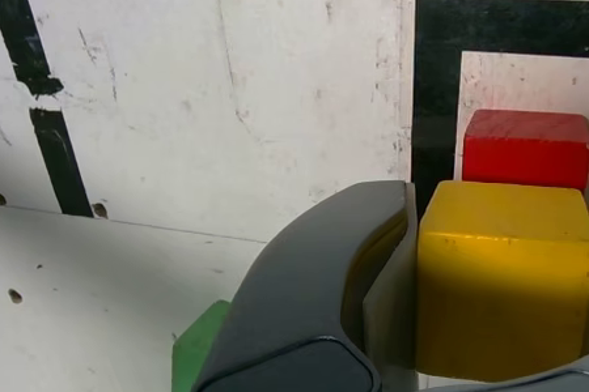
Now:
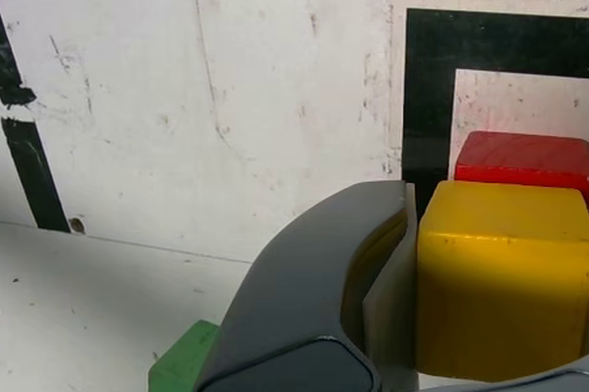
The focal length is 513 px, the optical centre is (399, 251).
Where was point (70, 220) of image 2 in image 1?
[93, 205]
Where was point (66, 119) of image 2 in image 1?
[91, 107]
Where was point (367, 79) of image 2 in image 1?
[378, 62]
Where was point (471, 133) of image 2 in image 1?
[477, 111]
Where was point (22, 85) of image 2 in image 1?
[51, 76]
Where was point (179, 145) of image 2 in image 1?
[200, 130]
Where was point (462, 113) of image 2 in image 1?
[468, 92]
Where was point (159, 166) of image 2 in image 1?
[180, 150]
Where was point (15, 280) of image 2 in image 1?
[38, 266]
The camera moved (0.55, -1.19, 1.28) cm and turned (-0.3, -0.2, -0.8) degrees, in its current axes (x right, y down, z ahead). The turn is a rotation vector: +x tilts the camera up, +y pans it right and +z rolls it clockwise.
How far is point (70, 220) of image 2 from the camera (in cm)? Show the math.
Match in image 1: (93, 205)
Lens distortion: small
With the camera's turn undone = (93, 205) rotated by (0.3, 0.2, 0.8) degrees = (96, 198)
Disparity in x = 96 - 70 = 26 px
Pixels from centre = 96 - 399 = -303 px
Depth = (focal length × move right - pixels from centre × move ahead) / disparity = (513 × 0.55 - (-303) × 1.28) / 26 = (282.15 - (-387.84)) / 26 = 669.99 / 26 = 25.8 cm
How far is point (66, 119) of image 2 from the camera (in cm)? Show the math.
Match in image 1: (91, 107)
Lens distortion: small
With the camera's turn undone = (91, 107) rotated by (0.3, 0.2, 0.8) degrees = (95, 100)
Disparity in x = 95 - 66 = 29 px
Pixels from centre = 95 - 399 = -304 px
Depth = (focal length × move right - pixels from centre × move ahead) / disparity = (513 × 0.55 - (-304) × 1.28) / 29 = (282.15 - (-389.12)) / 29 = 671.27 / 29 = 23.1 cm
